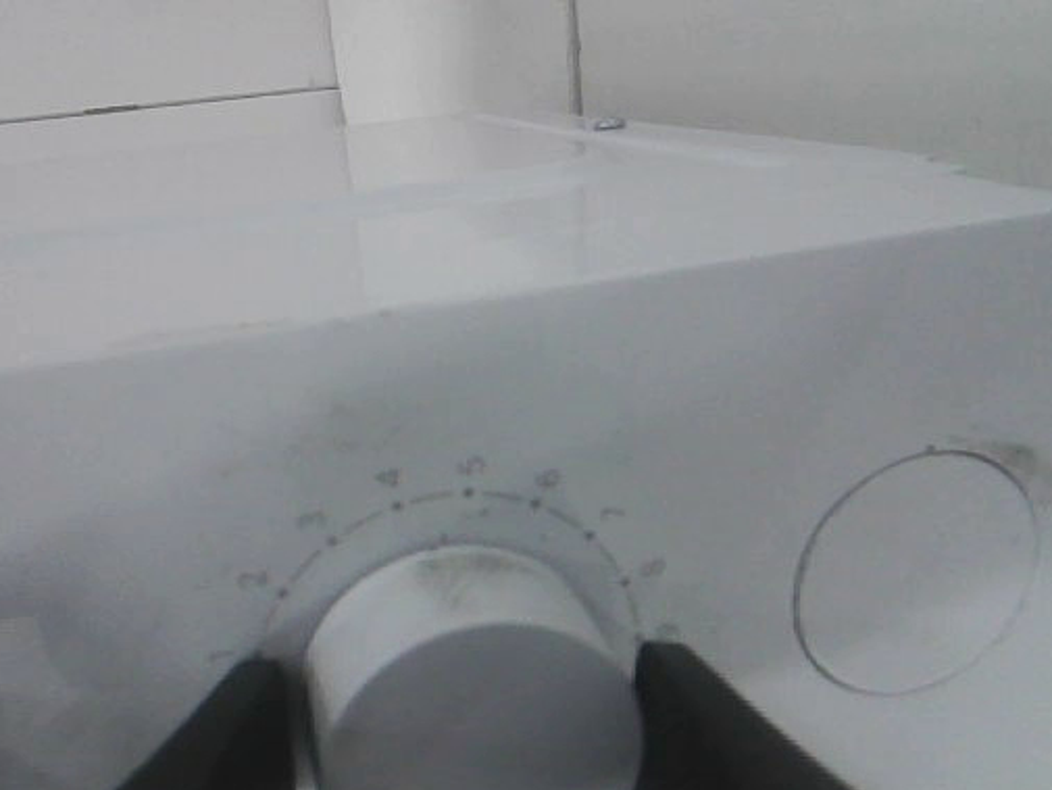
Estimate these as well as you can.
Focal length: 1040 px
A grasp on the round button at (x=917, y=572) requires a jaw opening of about 3.4 cm.
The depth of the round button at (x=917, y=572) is 13.5 cm.
